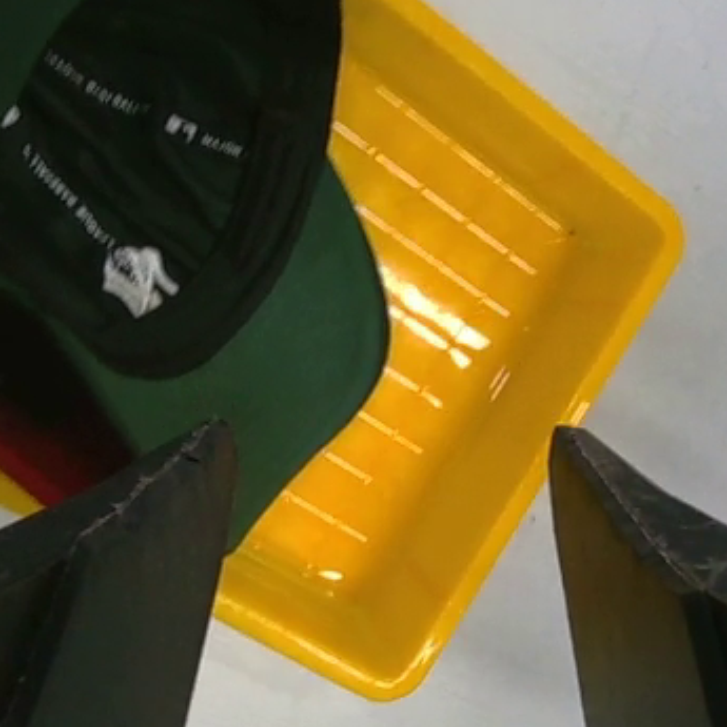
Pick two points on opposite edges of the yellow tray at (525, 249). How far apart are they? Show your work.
Actual size: about 25.9 cm
Edge pixels: (396, 696), (516, 80)
Apparent size = sqrt((516 - 396)^2 + (696 - 80)^2) = 628 px
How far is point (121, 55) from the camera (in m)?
0.340
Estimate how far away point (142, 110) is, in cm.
34.6
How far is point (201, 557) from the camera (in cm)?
12.7
